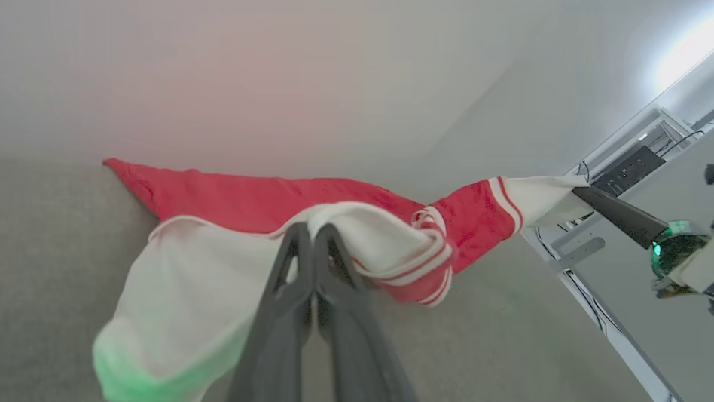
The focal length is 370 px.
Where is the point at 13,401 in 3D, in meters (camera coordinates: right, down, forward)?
(-0.158, 0.094, 0.156)

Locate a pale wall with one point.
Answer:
(210, 29)

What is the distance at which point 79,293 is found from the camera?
0.203 m

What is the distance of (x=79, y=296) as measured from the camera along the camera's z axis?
7.93 inches

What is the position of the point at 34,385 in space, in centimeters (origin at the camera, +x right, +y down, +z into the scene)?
(-15.5, 9.0, 16.5)

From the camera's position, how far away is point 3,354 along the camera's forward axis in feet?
0.540

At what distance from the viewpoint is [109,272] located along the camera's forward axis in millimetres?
219

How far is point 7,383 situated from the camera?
0.521ft

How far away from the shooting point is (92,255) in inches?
8.65

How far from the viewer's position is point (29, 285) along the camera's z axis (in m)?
0.191

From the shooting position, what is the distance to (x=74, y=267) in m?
0.210
